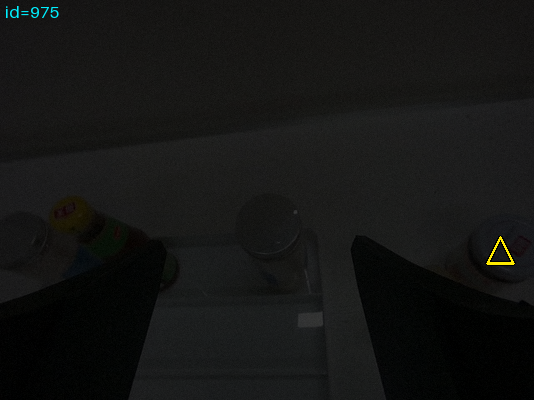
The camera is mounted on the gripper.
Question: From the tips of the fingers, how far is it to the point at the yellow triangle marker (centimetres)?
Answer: The straight-line distance between the gripper tips and the point at the yellow triangle marker is 26.3 centimetres.

